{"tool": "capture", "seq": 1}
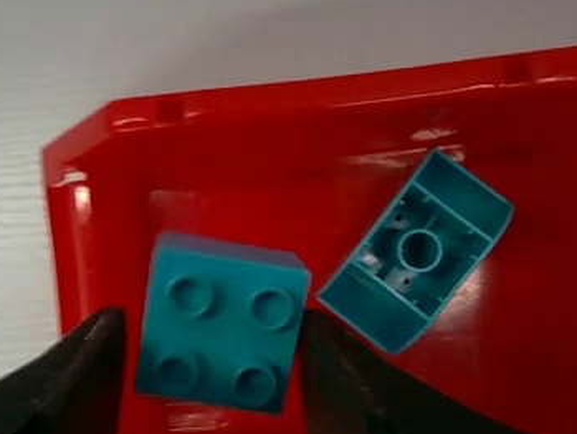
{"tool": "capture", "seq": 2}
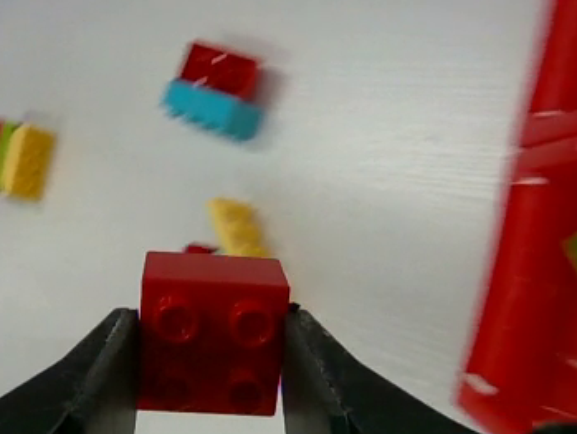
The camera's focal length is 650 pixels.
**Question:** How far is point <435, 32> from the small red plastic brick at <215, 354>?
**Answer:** 29.0 cm.

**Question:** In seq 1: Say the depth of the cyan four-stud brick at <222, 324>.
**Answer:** 13.2 cm.

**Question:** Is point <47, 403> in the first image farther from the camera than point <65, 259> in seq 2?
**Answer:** No.

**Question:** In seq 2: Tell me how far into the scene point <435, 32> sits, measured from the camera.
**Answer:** 37.7 cm.

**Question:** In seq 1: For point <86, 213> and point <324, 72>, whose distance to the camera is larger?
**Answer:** Point <324, 72>.

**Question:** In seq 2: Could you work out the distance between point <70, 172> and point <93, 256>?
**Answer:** 8.1 cm.

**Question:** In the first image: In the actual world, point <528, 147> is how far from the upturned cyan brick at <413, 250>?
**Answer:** 5.5 cm.

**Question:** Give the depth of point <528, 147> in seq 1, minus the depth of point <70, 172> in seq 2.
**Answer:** -31.4 cm.

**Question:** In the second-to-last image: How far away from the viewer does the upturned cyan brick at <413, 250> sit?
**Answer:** 20.5 cm.

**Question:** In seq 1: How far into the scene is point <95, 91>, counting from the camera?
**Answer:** 25.0 cm.

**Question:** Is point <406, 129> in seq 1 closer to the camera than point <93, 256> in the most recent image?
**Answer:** Yes.

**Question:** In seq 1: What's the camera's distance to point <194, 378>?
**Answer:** 13.1 cm.

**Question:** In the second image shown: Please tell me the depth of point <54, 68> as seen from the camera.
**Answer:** 57.5 cm.

